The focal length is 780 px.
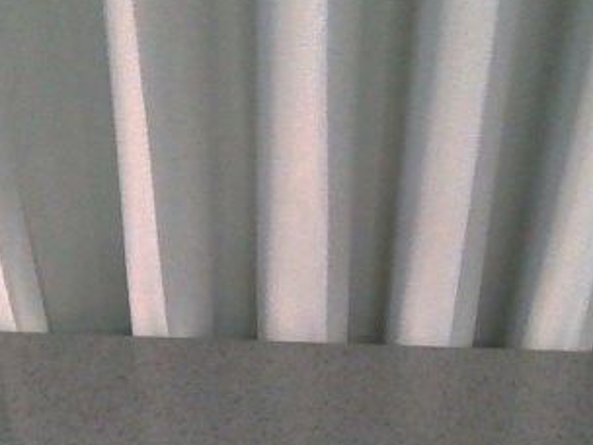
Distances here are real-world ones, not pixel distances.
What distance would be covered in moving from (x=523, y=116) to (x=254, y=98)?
0.205m

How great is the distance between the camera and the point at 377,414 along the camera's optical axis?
0.558 metres

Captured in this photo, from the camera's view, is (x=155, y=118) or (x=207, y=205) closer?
(x=155, y=118)

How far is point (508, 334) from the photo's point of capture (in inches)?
26.79

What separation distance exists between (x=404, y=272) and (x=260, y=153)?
154mm

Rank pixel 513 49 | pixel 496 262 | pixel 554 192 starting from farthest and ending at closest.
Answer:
pixel 496 262, pixel 554 192, pixel 513 49

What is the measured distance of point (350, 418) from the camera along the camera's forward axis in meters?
0.552

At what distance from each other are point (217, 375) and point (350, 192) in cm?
17.6

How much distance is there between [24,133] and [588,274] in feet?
1.484

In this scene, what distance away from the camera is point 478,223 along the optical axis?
60.7cm

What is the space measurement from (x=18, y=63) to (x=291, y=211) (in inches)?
9.12

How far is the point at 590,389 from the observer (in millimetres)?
598

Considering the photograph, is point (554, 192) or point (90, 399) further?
point (554, 192)

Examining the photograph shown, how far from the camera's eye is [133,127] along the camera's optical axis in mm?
573

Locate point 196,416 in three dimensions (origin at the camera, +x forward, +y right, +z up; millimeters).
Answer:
(549, -73, -140)

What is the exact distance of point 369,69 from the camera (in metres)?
0.592

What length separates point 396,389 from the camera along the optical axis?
0.590m

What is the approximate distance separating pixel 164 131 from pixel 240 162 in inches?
3.06

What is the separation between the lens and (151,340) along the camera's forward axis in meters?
0.649

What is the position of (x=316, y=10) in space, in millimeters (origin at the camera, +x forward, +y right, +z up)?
(533, 13, 139)

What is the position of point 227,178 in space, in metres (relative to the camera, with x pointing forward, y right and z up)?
(0.639, -0.057, 0.035)

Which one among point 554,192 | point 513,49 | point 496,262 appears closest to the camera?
point 513,49

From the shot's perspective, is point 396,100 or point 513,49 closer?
point 513,49
